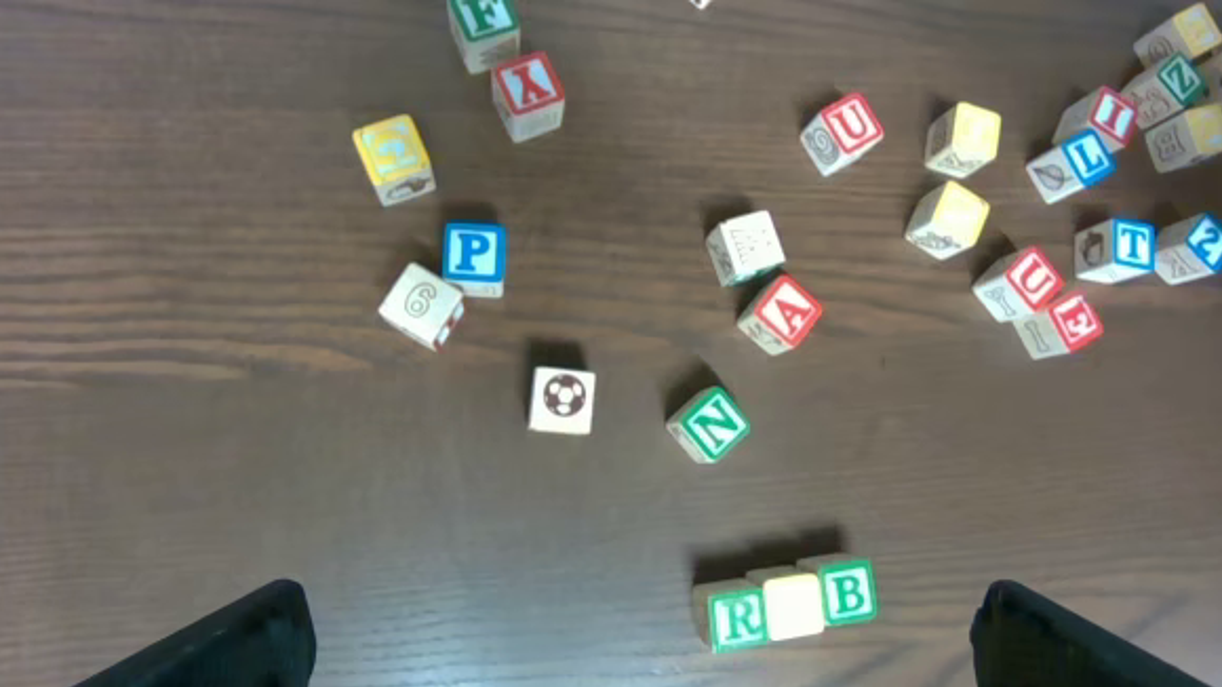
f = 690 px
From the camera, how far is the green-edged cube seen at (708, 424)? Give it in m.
About 0.353 metres.
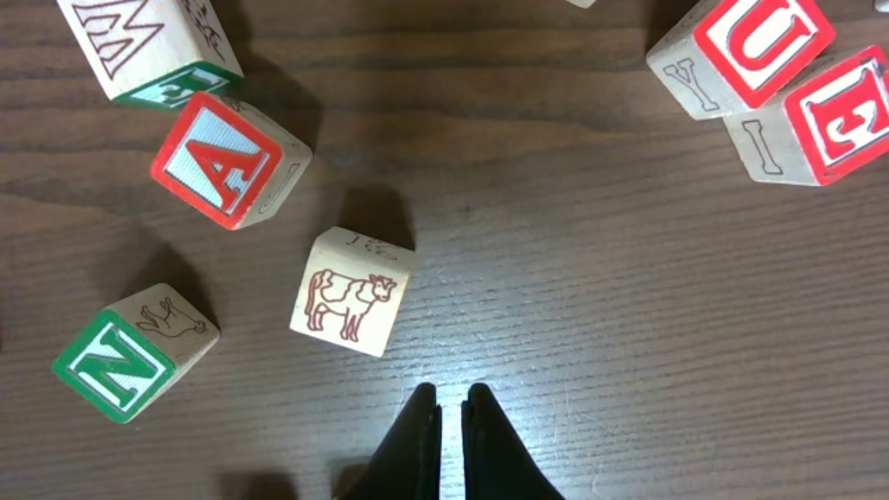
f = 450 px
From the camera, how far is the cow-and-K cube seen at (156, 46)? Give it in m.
About 0.121 metres.
